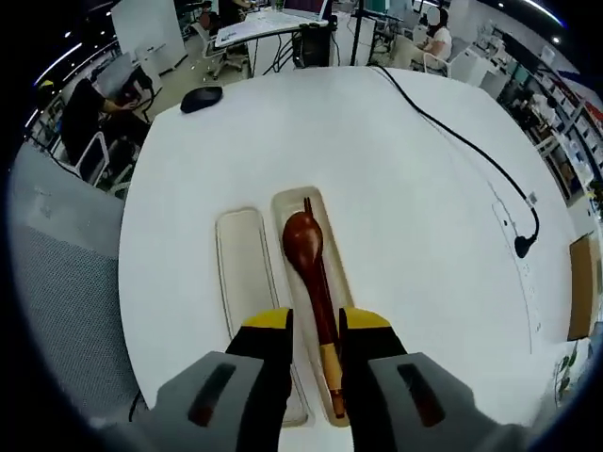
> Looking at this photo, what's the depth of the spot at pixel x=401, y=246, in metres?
0.196 metres
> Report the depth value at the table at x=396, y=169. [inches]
9.4 inches
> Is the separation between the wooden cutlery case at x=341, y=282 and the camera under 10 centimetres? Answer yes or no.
no
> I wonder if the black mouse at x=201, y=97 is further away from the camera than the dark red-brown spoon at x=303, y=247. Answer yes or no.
yes
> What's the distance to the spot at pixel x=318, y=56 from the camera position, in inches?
65.6 inches
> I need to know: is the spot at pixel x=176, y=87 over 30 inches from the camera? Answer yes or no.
yes
